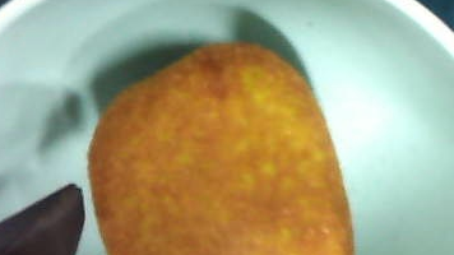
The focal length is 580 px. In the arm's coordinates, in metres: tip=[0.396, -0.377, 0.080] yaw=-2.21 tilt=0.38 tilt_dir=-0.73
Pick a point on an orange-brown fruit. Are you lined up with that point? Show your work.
Orange-brown fruit: pixel (222, 199)
Spot straight below the gripper: (304, 197)
Offset right in the image: about -0.017 m
Offset up in the image: about 0.001 m
Image right, in the arm's axes = (cos(yaw), sin(yaw)) = (cos(-2.21), sin(-2.21)) = (-0.597, -0.803)
Image up, in the arm's axes = (-sin(yaw), cos(yaw)) = (0.803, -0.597)
Move = offset right * image right + offset up * image up = -0.017 * (-0.597, -0.803) + 0.001 * (0.803, -0.597) = (0.011, 0.013) m
Goal = tip + move = (0.396, -0.377) + (0.011, 0.013) = (0.407, -0.364) m
Length of the move = sqrt(0.011^2 + 0.013^2) = 0.017 m
Lined up (within 0.02 m)? 0.017 < 0.02, so yes
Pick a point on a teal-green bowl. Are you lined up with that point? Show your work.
Teal-green bowl: pixel (443, 123)
Spot straight below the gripper: (304, 197)
Offset right in the image: about 0.032 m
Offset up in the image: about 0.015 m
Image right, in the arm's axes = (cos(yaw), sin(yaw)) = (cos(-2.21), sin(-2.21)) = (-0.597, -0.803)
Image up, in the arm's axes = (-sin(yaw), cos(yaw)) = (0.803, -0.597)
Move = offset right * image right + offset up * image up = 0.032 * (-0.597, -0.803) + 0.015 * (0.803, -0.597) = (-0.007, -0.035) m
Goal = tip + move = (0.396, -0.377) + (-0.007, -0.035) = (0.389, -0.412) m
Length of the move = sqrt((-0.007)^2 + (-0.035)^2) = 0.036 m
Lined up (within 0.02 m)? 0.036 >= 0.02, so no
